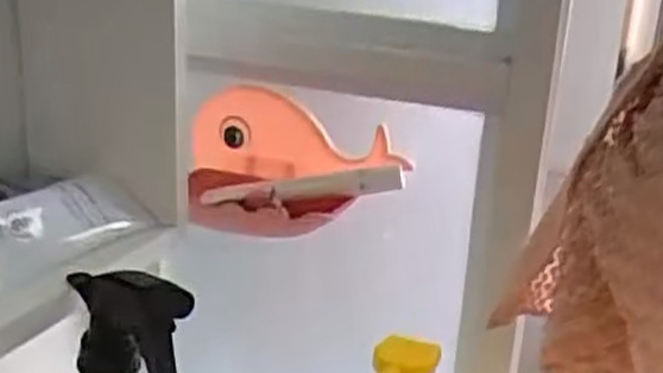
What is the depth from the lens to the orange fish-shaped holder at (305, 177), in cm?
59.5
